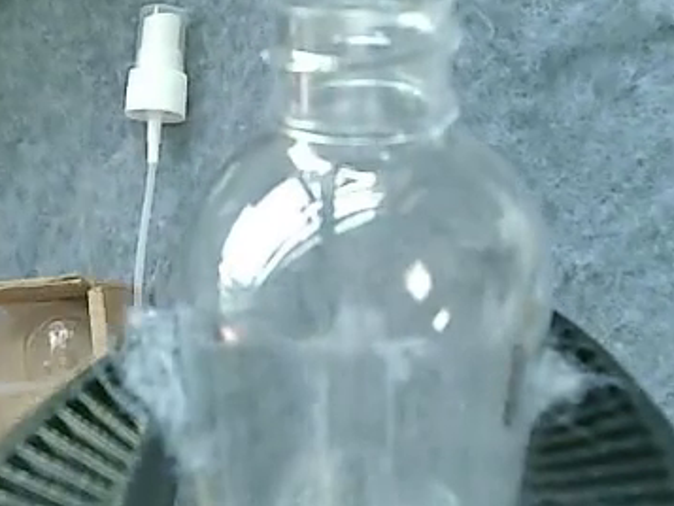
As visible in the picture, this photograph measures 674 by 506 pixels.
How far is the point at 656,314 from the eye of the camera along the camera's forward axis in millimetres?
283

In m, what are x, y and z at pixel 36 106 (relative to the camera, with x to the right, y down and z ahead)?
(-0.119, -0.058, 0.327)

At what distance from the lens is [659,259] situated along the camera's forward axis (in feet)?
0.928

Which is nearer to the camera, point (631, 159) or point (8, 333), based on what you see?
point (631, 159)

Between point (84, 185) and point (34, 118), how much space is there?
36 mm

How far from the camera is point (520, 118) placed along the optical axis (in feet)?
0.957

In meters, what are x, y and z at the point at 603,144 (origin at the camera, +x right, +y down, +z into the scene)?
(0.086, -0.036, 0.287)

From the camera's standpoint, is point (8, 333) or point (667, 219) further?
point (8, 333)

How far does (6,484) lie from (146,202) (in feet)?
0.709

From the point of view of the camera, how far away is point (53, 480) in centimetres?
9.6

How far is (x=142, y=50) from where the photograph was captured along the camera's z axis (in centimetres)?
30.2

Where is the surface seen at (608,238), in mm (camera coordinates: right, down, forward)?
(87, -5, 286)

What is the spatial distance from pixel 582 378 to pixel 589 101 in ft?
0.635

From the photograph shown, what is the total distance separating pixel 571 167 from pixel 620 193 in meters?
0.017

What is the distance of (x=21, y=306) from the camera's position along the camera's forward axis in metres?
0.318

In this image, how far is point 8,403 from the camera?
323 millimetres

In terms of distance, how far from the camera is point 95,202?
0.321 metres

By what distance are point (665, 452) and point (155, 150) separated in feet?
0.777

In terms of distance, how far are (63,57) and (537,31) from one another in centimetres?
17.8

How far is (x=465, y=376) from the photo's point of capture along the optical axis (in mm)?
115
